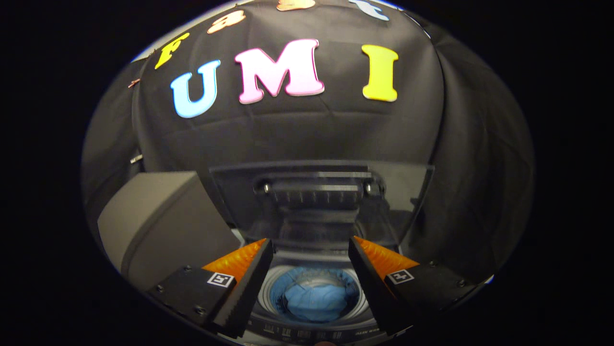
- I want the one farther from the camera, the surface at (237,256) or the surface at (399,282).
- The surface at (237,256) is further.
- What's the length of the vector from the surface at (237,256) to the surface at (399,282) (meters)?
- I get 0.113 metres.
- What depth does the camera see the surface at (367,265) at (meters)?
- The surface at (367,265) sits about 0.088 metres away.
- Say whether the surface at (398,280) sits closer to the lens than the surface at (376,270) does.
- Yep.
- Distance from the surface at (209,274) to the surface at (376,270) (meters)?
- Close to 0.105 metres.
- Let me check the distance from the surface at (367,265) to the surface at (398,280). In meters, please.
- Looks like 0.032 metres.
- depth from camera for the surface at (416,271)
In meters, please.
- I'd estimate 0.061 metres.
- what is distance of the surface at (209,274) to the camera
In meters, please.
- About 0.062 metres.
